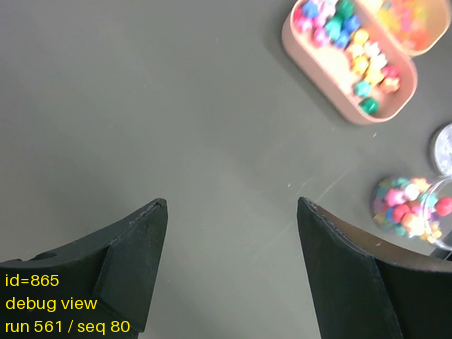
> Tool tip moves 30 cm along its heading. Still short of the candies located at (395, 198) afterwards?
no
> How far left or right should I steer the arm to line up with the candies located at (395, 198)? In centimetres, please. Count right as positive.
+21.3
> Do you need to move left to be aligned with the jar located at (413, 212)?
no
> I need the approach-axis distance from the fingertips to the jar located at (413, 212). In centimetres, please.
10.2
